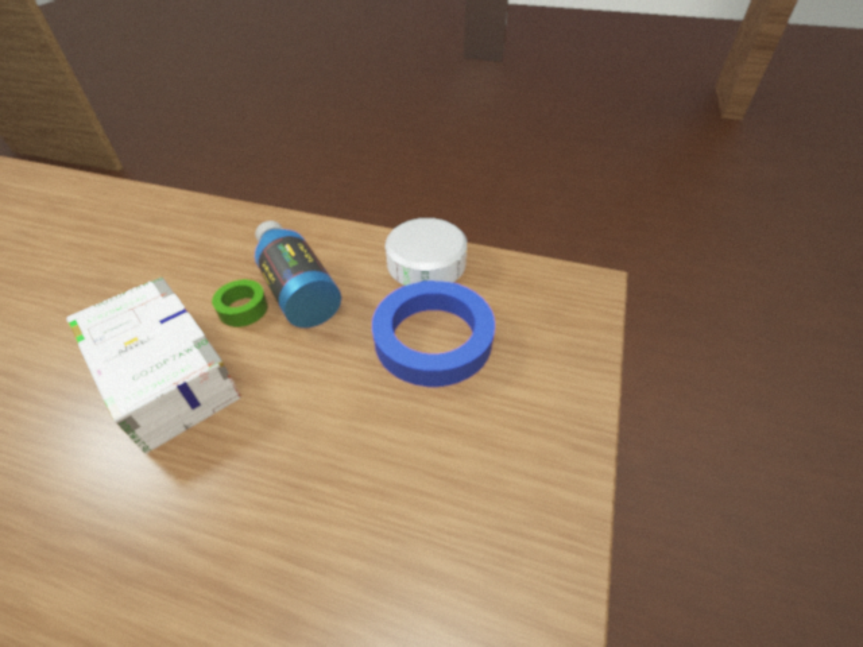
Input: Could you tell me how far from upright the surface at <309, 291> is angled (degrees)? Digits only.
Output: 1
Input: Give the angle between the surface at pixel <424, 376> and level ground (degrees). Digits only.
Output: 89
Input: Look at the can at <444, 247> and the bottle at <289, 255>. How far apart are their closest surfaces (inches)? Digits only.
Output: 2.5
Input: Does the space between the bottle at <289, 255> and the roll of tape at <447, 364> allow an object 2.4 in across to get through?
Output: No
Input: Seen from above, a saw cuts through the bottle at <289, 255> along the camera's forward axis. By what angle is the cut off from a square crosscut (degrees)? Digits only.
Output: 59
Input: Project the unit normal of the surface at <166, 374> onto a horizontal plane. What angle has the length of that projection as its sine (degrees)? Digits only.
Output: 0
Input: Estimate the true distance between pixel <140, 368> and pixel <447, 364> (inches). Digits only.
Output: 9.4
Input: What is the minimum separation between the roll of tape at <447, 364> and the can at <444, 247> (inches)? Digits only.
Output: 0.3
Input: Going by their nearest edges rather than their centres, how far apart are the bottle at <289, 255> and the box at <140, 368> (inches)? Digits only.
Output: 2.6
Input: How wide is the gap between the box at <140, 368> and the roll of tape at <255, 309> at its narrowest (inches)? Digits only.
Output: 0.9
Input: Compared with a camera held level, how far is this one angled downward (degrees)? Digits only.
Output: 47
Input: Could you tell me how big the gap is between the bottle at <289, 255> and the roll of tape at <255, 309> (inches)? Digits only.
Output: 0.2
